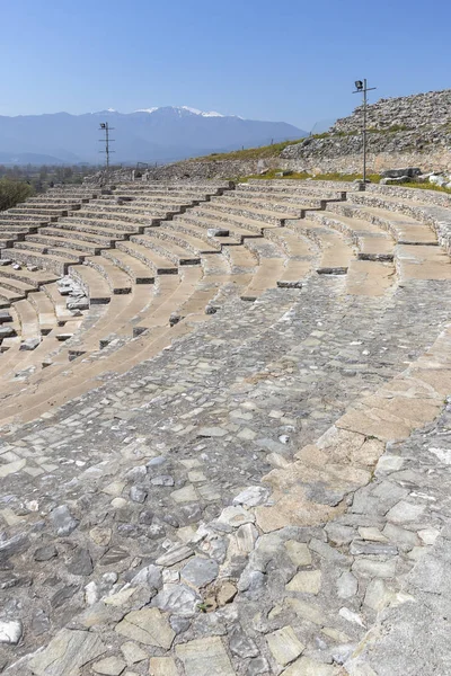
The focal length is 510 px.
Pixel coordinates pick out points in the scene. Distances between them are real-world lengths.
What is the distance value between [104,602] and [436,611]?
4.66 ft

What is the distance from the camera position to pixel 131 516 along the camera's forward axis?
2986 mm

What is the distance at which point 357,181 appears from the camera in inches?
712

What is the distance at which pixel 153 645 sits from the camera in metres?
2.05

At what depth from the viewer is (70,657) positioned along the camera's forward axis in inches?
80.0

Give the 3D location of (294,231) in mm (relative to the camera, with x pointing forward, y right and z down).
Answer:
(13492, 1832, -2815)

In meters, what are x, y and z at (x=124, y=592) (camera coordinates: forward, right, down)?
(2.38, -0.47, 1.18)

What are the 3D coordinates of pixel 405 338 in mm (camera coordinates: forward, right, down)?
(5453, 1920, 6)

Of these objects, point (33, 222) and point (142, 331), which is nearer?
point (142, 331)

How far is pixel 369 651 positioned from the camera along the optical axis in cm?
181

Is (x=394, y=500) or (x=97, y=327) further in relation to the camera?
(x=97, y=327)

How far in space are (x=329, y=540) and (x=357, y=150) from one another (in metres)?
23.3

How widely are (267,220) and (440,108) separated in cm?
1340

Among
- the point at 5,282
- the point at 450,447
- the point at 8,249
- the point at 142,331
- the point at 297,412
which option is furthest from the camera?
the point at 8,249

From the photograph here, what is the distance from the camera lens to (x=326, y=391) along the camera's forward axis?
4461mm

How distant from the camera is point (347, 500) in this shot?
9.47 ft

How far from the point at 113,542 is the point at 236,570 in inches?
30.0

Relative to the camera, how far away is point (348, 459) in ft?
10.8

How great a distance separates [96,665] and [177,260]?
12.2m

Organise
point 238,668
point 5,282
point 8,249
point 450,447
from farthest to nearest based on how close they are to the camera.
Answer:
point 8,249, point 5,282, point 450,447, point 238,668

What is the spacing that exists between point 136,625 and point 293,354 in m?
3.54

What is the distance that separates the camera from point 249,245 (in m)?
13.0

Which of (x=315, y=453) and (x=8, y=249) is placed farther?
(x=8, y=249)
